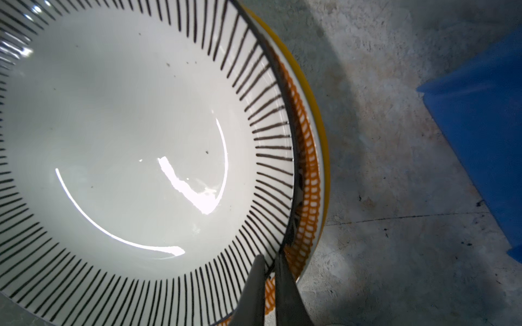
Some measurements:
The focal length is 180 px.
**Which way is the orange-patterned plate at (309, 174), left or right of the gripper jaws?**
Right.

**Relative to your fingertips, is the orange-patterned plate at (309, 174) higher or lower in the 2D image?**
Higher.

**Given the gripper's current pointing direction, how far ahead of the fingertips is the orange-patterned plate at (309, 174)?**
10 millimeters.

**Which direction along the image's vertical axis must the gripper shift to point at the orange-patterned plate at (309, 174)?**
Up.

